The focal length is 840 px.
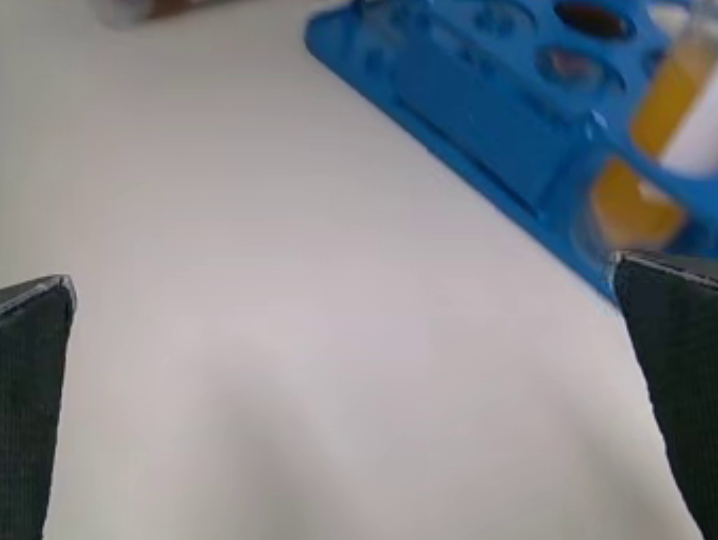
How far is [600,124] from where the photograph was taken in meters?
0.242

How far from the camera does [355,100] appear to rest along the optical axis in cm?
30.0

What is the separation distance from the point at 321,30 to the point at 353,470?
175 mm

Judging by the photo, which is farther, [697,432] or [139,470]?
[139,470]

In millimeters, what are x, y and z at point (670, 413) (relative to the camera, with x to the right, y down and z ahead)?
(34, 16, 95)

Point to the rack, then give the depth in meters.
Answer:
(504, 47), 0.259 meters

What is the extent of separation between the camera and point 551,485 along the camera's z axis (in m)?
0.214

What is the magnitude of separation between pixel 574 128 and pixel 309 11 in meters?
0.130

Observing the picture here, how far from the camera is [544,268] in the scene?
0.266 meters

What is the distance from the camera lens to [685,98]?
0.737 feet

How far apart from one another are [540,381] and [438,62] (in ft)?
0.344

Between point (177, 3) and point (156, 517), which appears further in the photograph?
point (177, 3)

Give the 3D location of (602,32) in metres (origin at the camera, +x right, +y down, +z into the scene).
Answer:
(0.082, -0.081, 0.295)

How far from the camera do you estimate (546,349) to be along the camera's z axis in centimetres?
24.5

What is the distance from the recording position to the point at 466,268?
25.9cm

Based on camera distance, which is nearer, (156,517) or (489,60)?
(156,517)

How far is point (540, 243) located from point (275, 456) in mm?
115

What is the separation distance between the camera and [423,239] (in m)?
0.263
